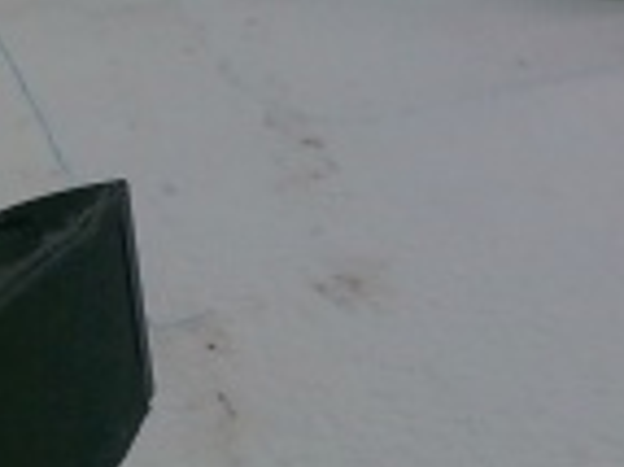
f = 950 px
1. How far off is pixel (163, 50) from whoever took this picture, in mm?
Relative to the camera, pixel (163, 50) sits at a depth of 293 mm.
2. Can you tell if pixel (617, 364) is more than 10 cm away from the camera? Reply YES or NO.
YES.
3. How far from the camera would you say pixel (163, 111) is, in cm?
Pixel (163, 111) has a depth from the camera of 26.8 cm.
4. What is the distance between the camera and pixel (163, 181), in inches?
The depth of pixel (163, 181) is 9.7 in.
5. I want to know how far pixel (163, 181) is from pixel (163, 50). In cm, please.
Taking depth into account, pixel (163, 181) and pixel (163, 50) are 6.3 cm apart.
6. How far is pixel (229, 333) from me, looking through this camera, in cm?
Measured from the camera, pixel (229, 333) is 20.9 cm away.
